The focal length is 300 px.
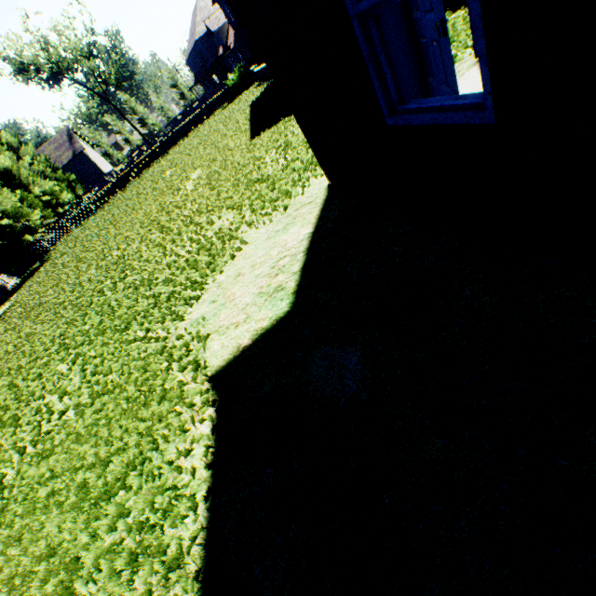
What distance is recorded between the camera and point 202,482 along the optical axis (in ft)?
7.67

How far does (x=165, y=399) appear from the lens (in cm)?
324

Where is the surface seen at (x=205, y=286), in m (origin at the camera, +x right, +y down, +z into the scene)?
(-1.42, -0.18, 4.58)

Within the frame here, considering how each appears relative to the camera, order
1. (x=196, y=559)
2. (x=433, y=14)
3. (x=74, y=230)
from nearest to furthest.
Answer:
1. (x=196, y=559)
2. (x=433, y=14)
3. (x=74, y=230)

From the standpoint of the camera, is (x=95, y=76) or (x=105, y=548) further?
(x=95, y=76)

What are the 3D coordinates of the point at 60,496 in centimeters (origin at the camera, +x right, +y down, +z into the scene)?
(-247, 207, 310)

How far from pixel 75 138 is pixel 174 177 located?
5606 centimetres

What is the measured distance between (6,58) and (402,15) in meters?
61.4

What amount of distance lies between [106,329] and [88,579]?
4212mm

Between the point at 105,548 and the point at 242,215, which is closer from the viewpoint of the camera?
the point at 105,548

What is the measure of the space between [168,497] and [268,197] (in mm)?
4688

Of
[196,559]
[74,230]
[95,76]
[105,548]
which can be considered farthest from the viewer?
[95,76]

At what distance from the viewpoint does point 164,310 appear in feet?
15.8

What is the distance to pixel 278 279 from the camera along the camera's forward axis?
3637mm

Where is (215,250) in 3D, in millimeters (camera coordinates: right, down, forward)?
(-1442, -823, 5215)

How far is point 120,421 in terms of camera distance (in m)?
3.39

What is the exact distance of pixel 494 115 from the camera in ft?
5.82

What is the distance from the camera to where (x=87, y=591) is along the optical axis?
2271mm

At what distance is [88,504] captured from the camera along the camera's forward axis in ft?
9.20

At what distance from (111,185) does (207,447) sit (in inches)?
1117

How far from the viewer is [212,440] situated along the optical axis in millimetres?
2570

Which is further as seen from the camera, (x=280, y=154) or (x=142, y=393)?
(x=280, y=154)

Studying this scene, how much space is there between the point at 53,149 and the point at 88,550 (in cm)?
7126
